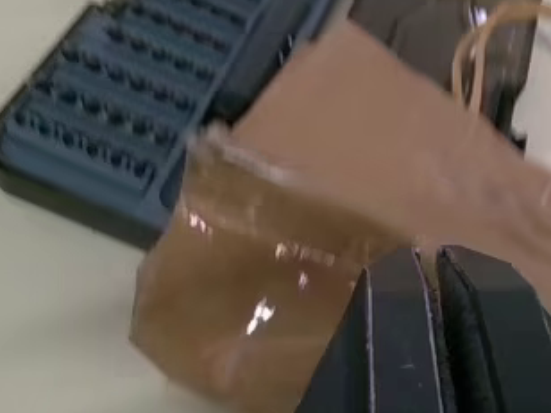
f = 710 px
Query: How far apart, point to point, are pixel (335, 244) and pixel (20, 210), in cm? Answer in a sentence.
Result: Pixel (20, 210) lies at a distance from pixel (335, 244) of about 17 cm.
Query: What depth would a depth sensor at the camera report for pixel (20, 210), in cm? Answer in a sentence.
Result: The estimated depth of pixel (20, 210) from the camera is 25 cm.
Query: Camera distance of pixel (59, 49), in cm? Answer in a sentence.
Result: Pixel (59, 49) sits 25 cm from the camera.
